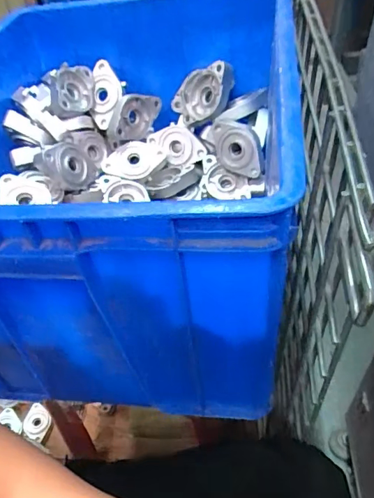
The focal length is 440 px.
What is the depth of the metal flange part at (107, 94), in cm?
69.1
